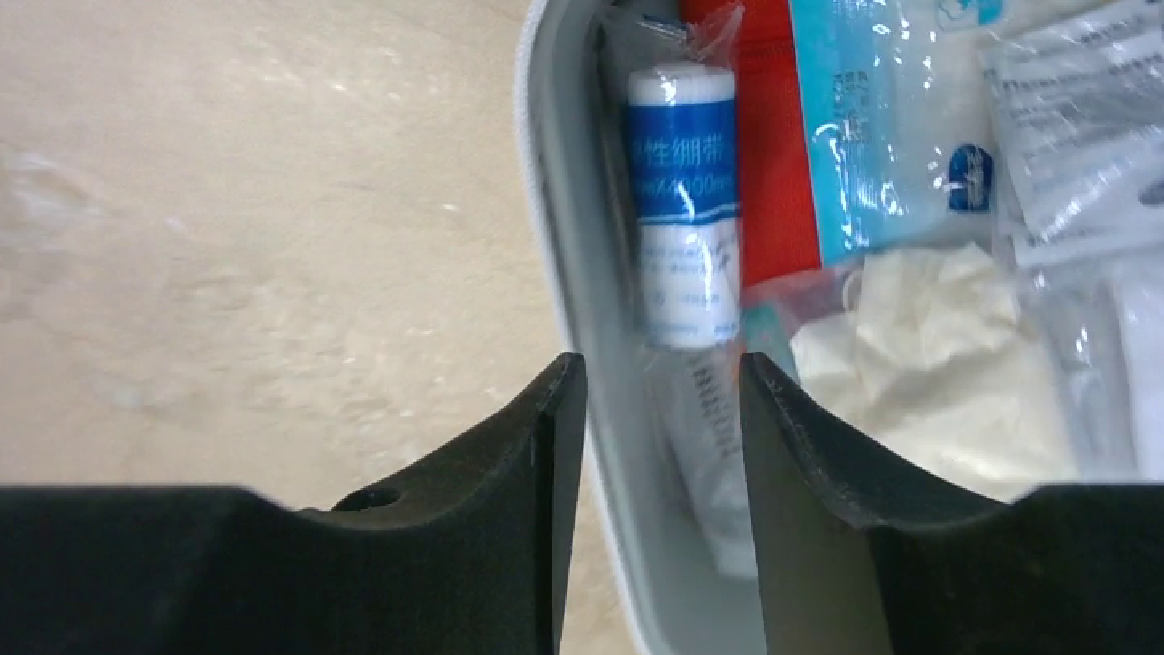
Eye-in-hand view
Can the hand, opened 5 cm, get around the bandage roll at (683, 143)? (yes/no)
Yes.
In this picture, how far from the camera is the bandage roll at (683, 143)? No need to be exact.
Roughly 19 cm.
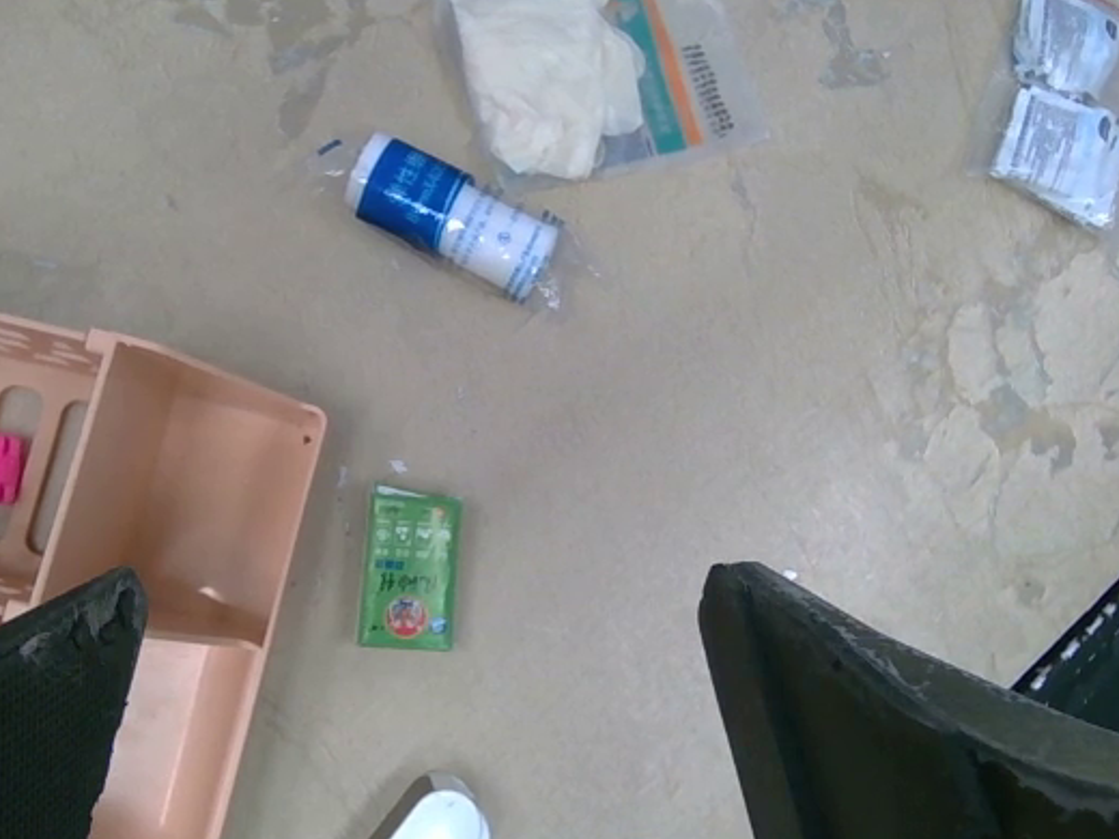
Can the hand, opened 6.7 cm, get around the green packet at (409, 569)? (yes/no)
Yes.
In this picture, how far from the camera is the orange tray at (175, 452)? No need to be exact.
Roughly 35 cm.
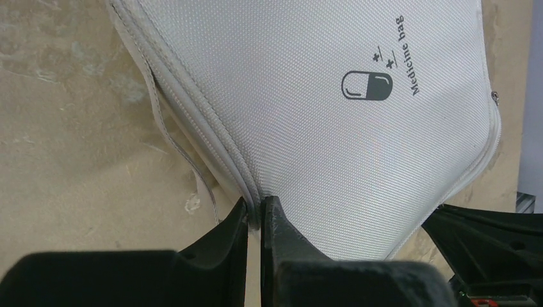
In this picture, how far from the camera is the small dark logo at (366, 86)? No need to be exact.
Roughly 16 cm.
